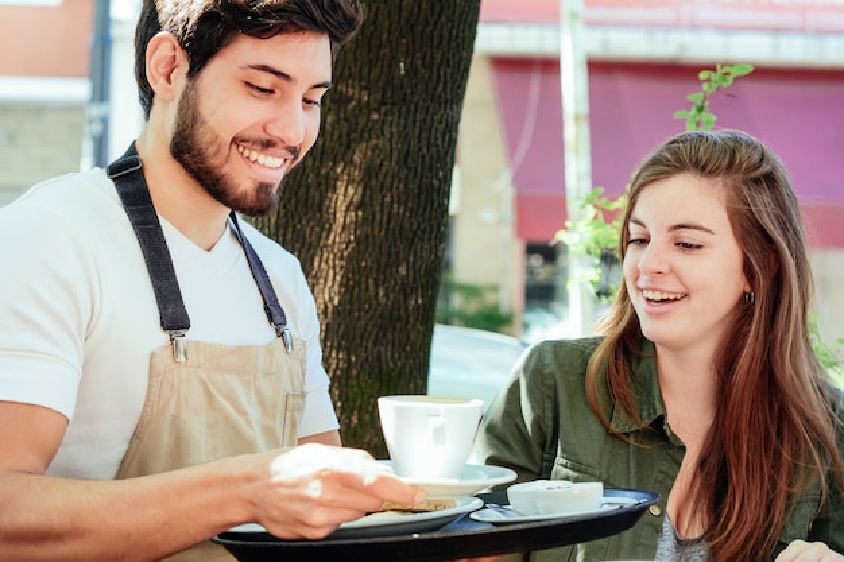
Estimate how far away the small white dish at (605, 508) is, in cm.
182.2
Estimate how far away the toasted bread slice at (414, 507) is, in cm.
174.3
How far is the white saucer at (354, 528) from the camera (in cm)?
171.5
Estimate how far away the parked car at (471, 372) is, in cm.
467.7
